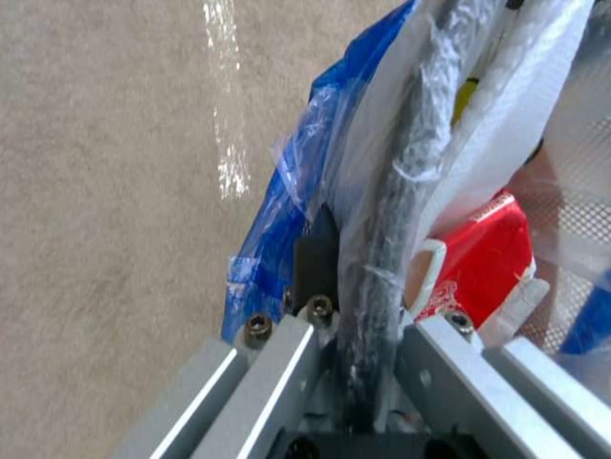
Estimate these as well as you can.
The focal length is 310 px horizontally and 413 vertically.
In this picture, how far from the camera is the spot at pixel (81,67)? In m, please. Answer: 0.342 m
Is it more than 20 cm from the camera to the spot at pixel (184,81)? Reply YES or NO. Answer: YES
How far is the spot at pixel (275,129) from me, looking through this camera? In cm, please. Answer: 46.1 cm
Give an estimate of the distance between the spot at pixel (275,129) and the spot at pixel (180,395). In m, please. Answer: 0.416 m
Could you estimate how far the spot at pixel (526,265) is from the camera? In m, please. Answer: 0.178 m
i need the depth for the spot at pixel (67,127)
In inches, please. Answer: 13.0 in
